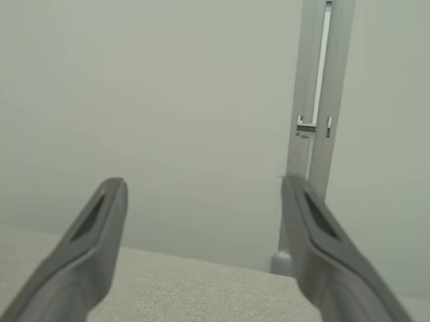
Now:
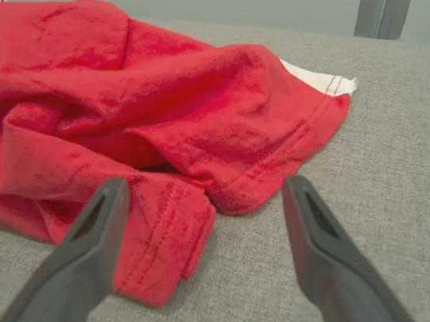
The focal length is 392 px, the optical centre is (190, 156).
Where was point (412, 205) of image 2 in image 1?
out of view
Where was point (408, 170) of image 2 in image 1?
out of view
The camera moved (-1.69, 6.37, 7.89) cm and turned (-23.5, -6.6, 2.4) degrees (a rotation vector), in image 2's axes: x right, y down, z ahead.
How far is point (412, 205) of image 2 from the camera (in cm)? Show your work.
Same point in image 1: out of view, so can't triangulate
Depth by eye ≈ 19.1 cm
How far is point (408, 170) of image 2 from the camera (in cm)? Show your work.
Same point in image 1: out of view, so can't triangulate
Depth by eye ≈ 20.9 cm
